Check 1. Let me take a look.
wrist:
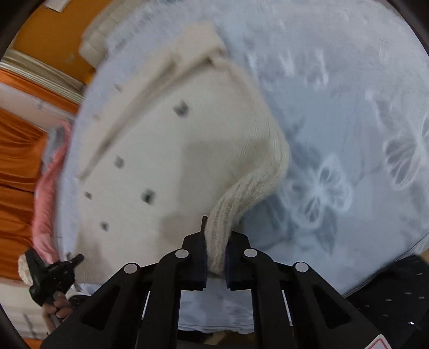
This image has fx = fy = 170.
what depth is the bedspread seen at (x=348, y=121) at About 12.3 centimeters.
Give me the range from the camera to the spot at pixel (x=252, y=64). About 19.6 centimeters.
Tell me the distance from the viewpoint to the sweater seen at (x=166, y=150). About 22.2 centimeters.
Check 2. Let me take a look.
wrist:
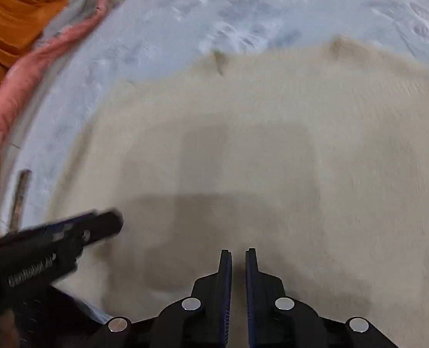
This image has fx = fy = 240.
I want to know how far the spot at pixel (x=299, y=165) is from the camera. About 15.7 centimeters.
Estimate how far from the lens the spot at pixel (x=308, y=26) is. About 22.6 centimeters.
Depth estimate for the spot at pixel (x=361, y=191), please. About 13.1 centimeters.
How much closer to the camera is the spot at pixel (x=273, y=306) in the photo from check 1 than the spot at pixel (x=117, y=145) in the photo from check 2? 21.2 centimeters.
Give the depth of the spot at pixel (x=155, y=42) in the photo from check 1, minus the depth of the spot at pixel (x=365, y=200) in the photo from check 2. 30.4 centimeters.
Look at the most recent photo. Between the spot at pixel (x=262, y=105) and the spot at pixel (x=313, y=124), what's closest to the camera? The spot at pixel (x=313, y=124).
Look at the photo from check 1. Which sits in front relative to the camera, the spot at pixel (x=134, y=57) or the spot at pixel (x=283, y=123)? The spot at pixel (x=283, y=123).
